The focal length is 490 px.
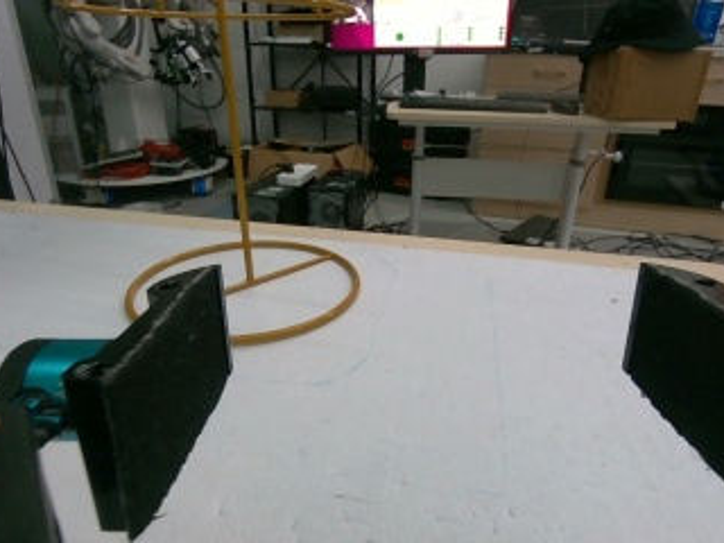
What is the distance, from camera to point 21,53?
177.5 cm

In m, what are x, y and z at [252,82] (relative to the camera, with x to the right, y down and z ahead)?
(-0.671, -1.160, 3.026)

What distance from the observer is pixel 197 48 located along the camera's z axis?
2.847 metres

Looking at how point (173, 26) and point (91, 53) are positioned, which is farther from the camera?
point (173, 26)

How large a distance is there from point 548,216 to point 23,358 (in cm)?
262.2

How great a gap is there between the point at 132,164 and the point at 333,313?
8.892 feet

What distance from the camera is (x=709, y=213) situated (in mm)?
2254

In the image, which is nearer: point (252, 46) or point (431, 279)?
point (431, 279)

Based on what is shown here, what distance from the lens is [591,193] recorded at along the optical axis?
7.803 feet

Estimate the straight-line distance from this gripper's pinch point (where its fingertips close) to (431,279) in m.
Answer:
0.258

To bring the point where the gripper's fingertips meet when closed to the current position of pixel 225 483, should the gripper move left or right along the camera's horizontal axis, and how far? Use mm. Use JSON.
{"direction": "left", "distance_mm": 66}

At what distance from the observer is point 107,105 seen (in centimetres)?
266.1

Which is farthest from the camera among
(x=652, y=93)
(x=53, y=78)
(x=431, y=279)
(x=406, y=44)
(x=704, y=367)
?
(x=53, y=78)

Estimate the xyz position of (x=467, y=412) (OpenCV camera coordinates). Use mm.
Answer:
(51, 68, 234)

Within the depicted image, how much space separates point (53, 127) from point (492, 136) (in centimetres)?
210.6

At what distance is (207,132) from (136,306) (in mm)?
2978

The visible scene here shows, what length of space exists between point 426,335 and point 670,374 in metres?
0.210

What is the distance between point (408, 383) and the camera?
25.4 cm

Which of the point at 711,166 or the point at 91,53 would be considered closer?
the point at 711,166

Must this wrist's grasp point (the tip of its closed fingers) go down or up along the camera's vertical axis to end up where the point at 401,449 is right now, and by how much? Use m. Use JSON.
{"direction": "down", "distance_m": 0.069}

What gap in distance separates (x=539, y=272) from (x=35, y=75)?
2634 millimetres

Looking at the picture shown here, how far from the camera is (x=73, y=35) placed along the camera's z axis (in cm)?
232.1

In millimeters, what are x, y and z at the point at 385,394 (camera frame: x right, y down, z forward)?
(12, 62, 246)

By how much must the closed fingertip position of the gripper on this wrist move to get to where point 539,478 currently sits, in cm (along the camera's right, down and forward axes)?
(6.1, 7.6, 8.6)

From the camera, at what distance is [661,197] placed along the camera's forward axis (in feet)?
7.609

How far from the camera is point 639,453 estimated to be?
0.210m

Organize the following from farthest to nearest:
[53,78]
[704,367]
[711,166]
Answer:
[53,78]
[711,166]
[704,367]
